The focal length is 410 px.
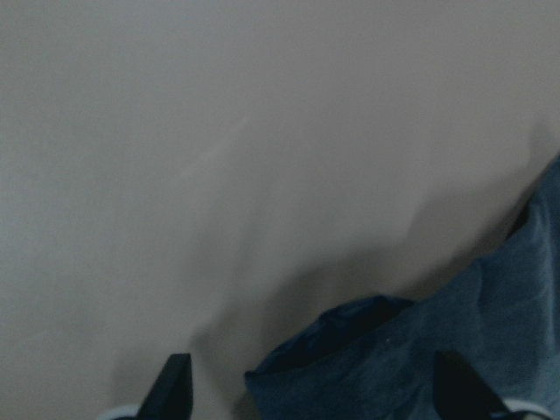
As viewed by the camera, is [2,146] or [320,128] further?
[320,128]

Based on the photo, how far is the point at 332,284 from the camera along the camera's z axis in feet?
0.77

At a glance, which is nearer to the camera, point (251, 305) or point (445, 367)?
point (445, 367)

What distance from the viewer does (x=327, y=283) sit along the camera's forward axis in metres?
0.23

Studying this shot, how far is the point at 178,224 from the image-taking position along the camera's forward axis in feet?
0.67

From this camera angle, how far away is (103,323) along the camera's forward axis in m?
0.18

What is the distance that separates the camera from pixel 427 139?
0.28 metres

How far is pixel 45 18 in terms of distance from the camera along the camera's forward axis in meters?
0.20

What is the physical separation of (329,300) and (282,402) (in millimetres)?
59

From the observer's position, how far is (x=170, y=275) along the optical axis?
19.8 centimetres

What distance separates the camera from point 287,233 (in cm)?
22.9

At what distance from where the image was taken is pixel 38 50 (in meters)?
0.19

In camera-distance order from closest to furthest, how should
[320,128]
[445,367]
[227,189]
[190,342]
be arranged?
[445,367]
[190,342]
[227,189]
[320,128]

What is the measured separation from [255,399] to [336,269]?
0.270 feet

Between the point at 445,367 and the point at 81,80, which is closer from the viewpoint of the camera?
the point at 445,367

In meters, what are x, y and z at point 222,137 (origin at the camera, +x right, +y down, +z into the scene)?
(-0.031, -0.041, 0.222)

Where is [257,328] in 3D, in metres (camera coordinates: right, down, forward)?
(-0.012, 0.060, 0.211)

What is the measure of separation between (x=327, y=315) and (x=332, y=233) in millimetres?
47

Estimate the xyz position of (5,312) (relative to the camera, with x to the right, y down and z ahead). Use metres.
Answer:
(-0.113, 0.041, 0.166)

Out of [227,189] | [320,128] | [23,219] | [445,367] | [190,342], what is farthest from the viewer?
[320,128]

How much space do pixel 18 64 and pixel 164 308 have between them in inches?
5.16

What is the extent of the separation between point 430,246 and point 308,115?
11.7cm

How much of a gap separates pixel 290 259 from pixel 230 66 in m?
0.12
